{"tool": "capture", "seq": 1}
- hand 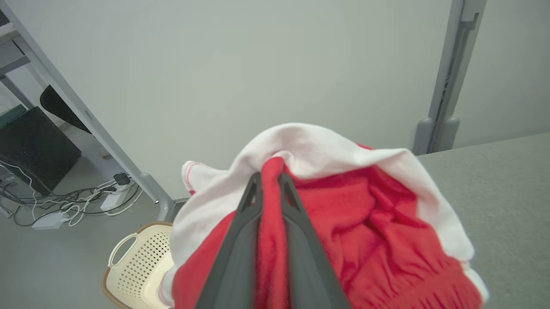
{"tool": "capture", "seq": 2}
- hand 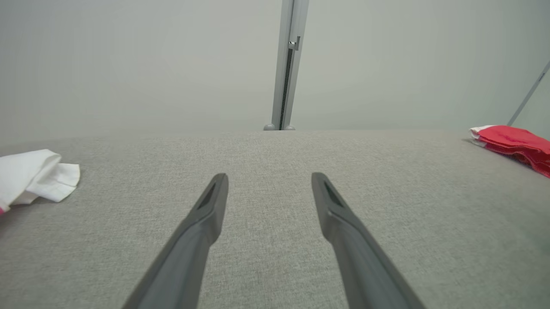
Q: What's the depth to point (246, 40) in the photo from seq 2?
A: Point (246, 40) in the photo from seq 2 appears at a camera distance of 22.3 in.
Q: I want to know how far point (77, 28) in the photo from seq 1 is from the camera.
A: Point (77, 28) in the photo from seq 1 lies at roughly 17.5 in from the camera.
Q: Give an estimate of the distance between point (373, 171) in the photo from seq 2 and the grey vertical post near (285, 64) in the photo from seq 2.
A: Between point (373, 171) in the photo from seq 2 and the grey vertical post near (285, 64) in the photo from seq 2, the distance is 18.6 in.
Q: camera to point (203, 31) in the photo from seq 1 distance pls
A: The depth at point (203, 31) in the photo from seq 1 is 18.4 in.
